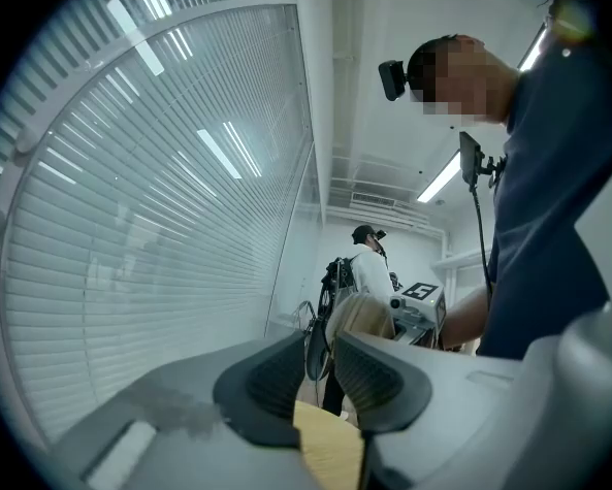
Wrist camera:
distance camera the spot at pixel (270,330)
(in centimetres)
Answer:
Close to 102.8 cm.
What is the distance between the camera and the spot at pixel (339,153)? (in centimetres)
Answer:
About 268.7 cm.
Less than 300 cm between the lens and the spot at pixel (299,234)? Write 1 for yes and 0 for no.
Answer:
1
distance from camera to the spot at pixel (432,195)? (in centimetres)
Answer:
That's 200.9 cm.
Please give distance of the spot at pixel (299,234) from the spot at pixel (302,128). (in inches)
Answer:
Roughly 35.7 in.
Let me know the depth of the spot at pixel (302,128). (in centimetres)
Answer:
Roughly 102.2 cm.
